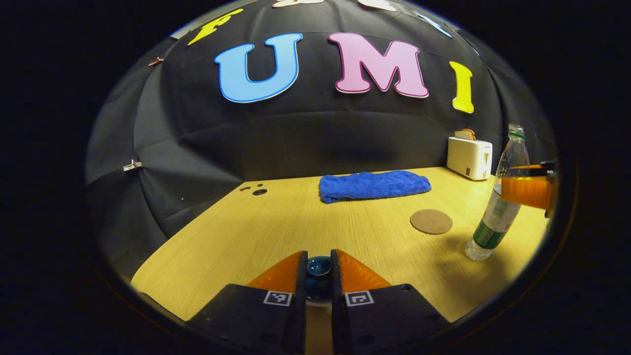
depth of point (305, 145)
(A) 13.9cm (B) 27.2cm (C) 7.1cm (D) 53.1cm
D
What's the difference between how far point (236, 183) is and how far point (362, 261) is from the camera?
(A) 63.1cm (B) 44.8cm
B
is point (381, 207) closer than 75cm to the camera
(A) No (B) Yes
B
If I'm looking through this camera, how far away is point (256, 153)?
(A) 55.1cm (B) 96.9cm
A
